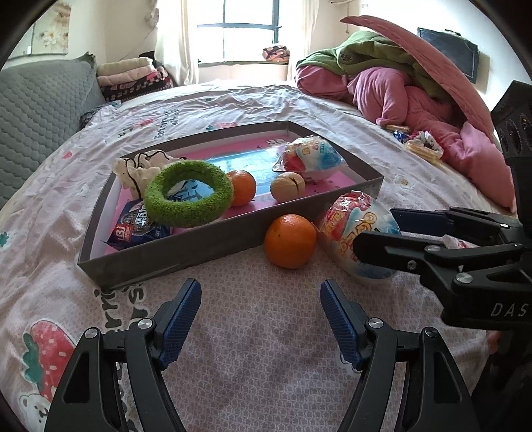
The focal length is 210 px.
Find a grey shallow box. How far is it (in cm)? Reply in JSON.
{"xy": [199, 243], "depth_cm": 14.3}
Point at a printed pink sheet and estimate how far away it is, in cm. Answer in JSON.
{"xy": [253, 359], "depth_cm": 10.5}
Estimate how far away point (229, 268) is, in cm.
15.1
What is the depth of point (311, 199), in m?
0.162
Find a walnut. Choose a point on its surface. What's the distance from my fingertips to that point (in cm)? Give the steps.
Where the fingertips would meet: pixel (262, 281), depth ≈ 13.1 cm
Walnut: pixel (287, 186), depth ≈ 17.9 cm
Ahead = object depth − fingertip depth = 17.9 − 13.1 = 4.8 cm
Right of the fingertips ≈ 2.2 cm
Down from the fingertips ≈ -7.1 cm
Straight-line distance = √(ahead² + right² + down²) = √(4.8² + 2.2² + (-7.1)²) = 8.8 cm
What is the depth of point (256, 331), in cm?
11.7
